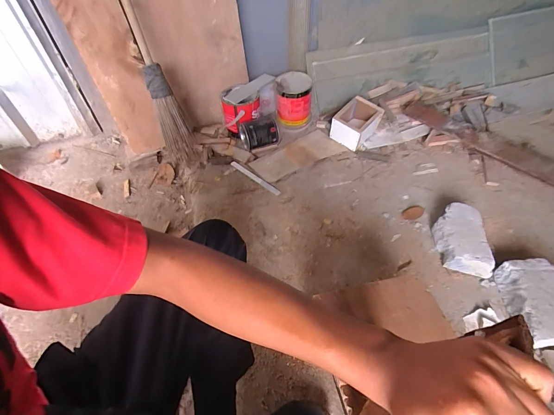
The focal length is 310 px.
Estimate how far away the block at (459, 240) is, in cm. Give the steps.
Edge pixels: (457, 202), (480, 278)
Real size ~ 22.9 cm
Apparent size = sqrt((480 - 457)**2 + (278 - 202)**2) = 79 px
Depth = focal length * real size / apparent size = 310 * 22.9 / 79 = 89.9 cm
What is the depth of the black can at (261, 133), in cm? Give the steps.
Edge pixels: (239, 137), (278, 127)
Real size ~ 15.6 cm
Apparent size = sqrt((278 - 239)**2 + (137 - 127)**2) = 40 px
Depth = focal length * real size / apparent size = 310 * 15.6 / 40 = 120.9 cm
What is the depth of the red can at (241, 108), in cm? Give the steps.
Edge pixels: (236, 85), (236, 137)
Real size ~ 21.1 cm
Apparent size = 137 - 85 = 52 px
Depth = focal length * real size / apparent size = 310 * 21.1 / 52 = 125.8 cm
